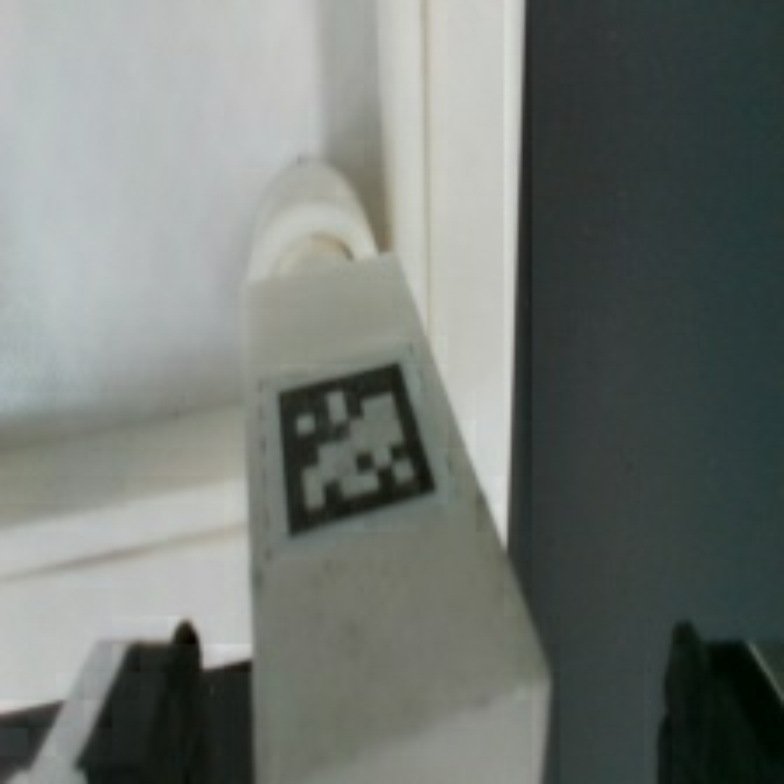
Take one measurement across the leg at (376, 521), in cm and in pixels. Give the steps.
Actual size ≈ 3.0 cm
Edge pixels: (253, 524), (487, 519)
Apparent size = √((487 − 253)² + (524 − 519)²) = 234 px
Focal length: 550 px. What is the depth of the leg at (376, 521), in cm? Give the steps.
Depth = focal length × actual size ÷ apparent size = 550 × 3.0 ÷ 234 = 7.1 cm
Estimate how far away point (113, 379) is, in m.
0.15
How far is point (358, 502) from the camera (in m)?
0.07
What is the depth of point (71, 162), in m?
0.13
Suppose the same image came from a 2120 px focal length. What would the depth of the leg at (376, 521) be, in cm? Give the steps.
Depth = focal length × actual size ÷ apparent size = 2120 × 3.0 ÷ 234 = 27.2 cm
